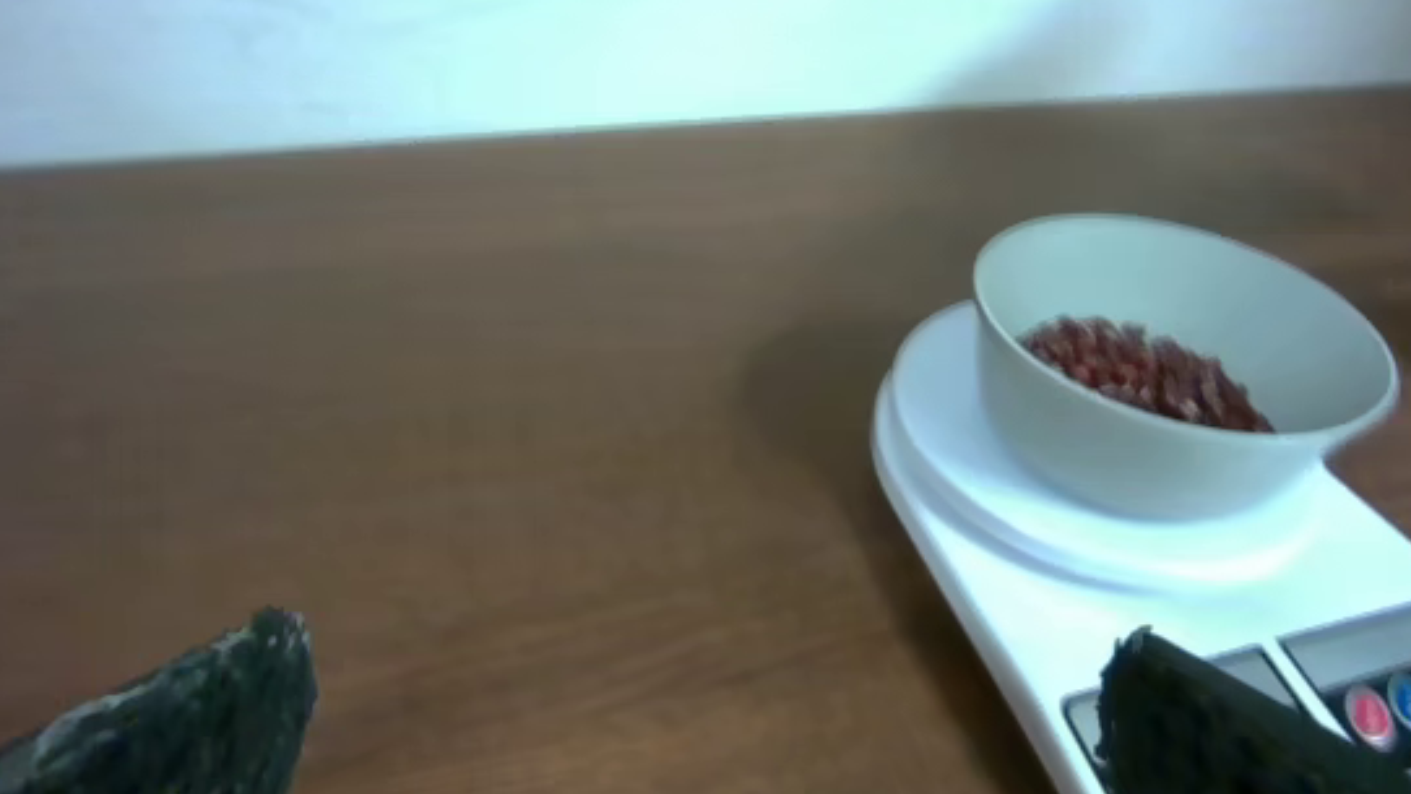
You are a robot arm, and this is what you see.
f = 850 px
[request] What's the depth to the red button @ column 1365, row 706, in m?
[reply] 0.227 m
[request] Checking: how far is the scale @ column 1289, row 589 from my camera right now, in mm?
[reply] 251 mm
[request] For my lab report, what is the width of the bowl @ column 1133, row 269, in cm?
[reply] 11.6 cm
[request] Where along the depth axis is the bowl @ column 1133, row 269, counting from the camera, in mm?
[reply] 310 mm
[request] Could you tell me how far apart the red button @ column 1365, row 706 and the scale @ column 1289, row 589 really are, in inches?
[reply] 1.4 in
